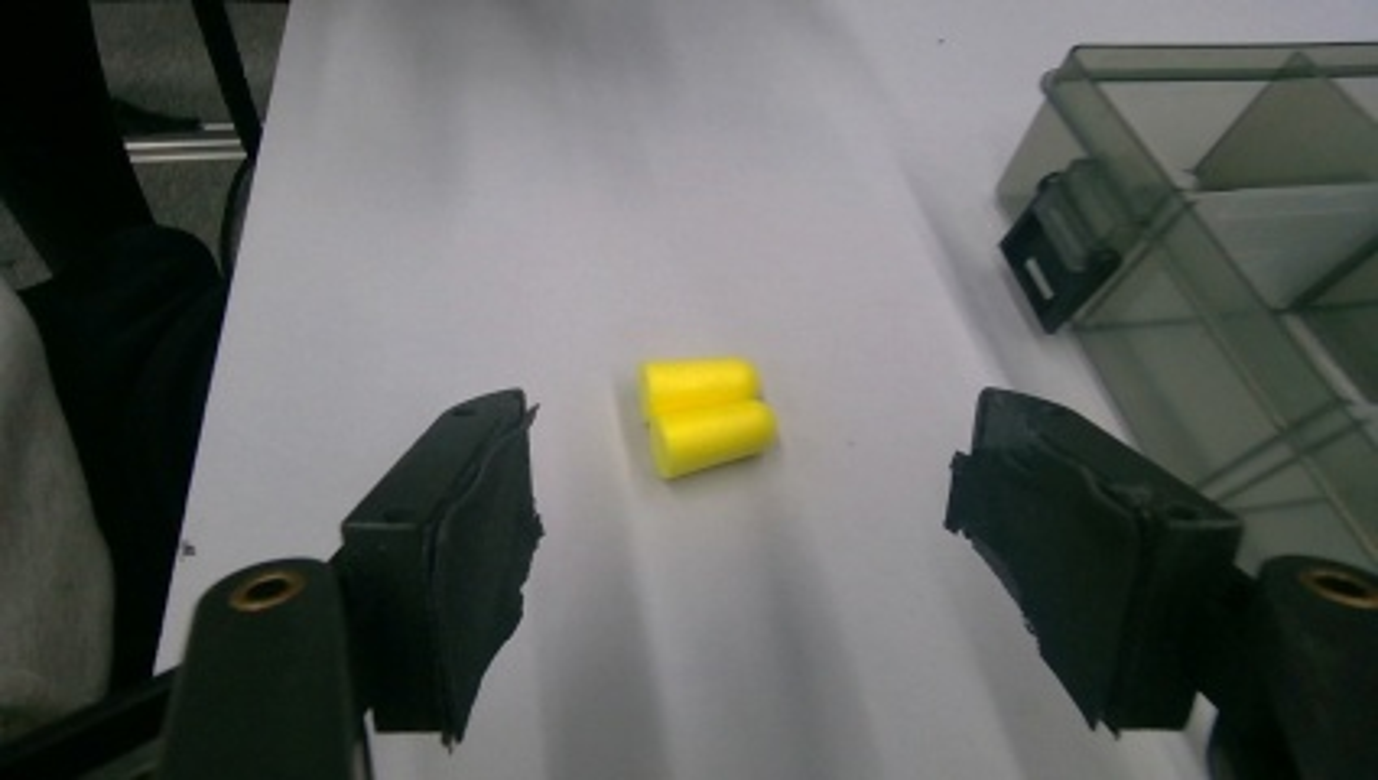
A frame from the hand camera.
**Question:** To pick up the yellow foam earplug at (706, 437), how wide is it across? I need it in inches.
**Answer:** 0.4 inches

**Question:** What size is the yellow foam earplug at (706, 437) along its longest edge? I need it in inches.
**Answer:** 0.9 inches

